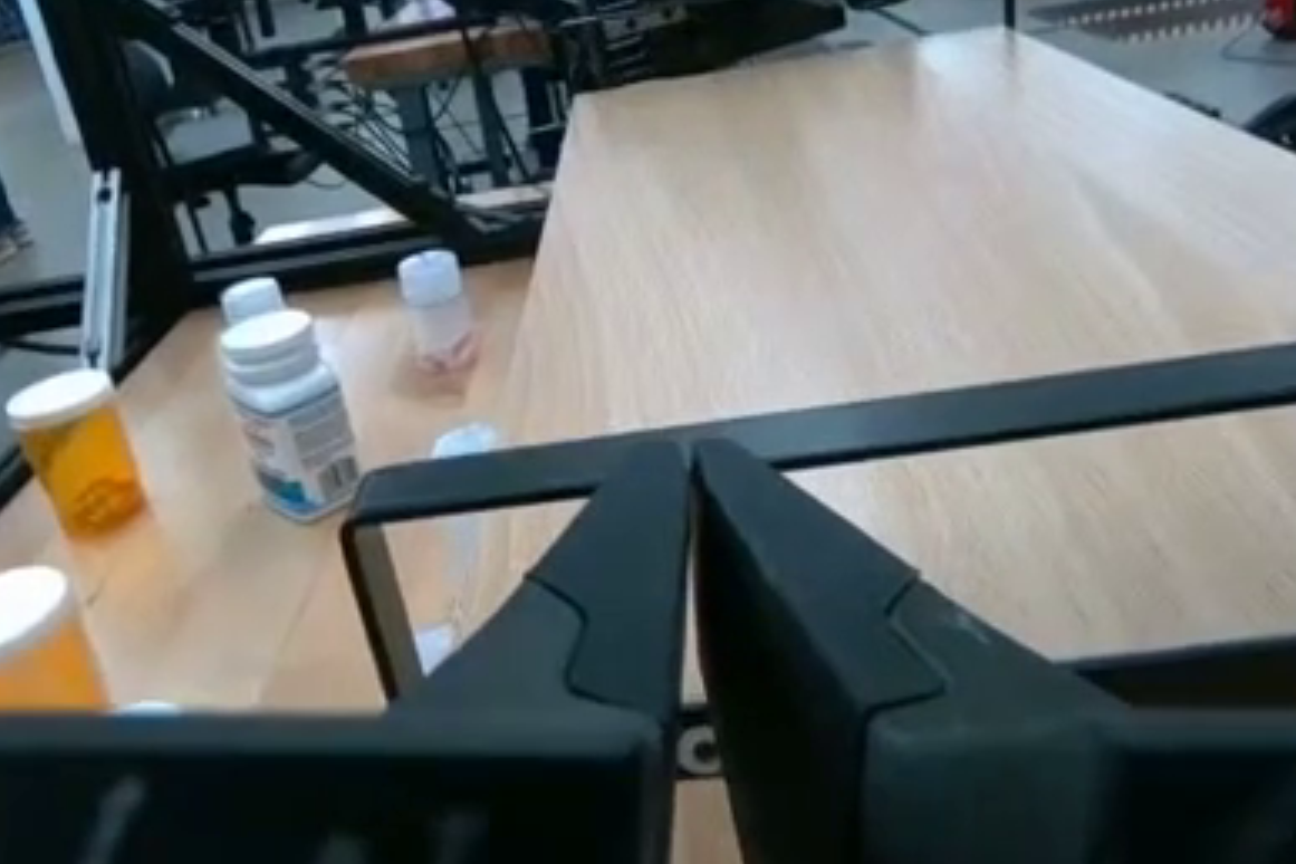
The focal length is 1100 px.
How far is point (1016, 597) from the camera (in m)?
0.135
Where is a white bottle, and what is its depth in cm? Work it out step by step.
Position in the image: (279, 383)
Endpoints: (260, 315), (326, 515)
Apparent size = √((326 − 260)² + (515 − 315)²) = 211 px
Physical size ≈ 9.2 cm
Depth = focal length × physical size / apparent size = 1100 × 9.2 / 211 = 48.0 cm
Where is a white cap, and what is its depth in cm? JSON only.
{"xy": [55, 400], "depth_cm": 47.7}
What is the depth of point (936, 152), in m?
0.328
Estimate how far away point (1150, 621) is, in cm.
12.7
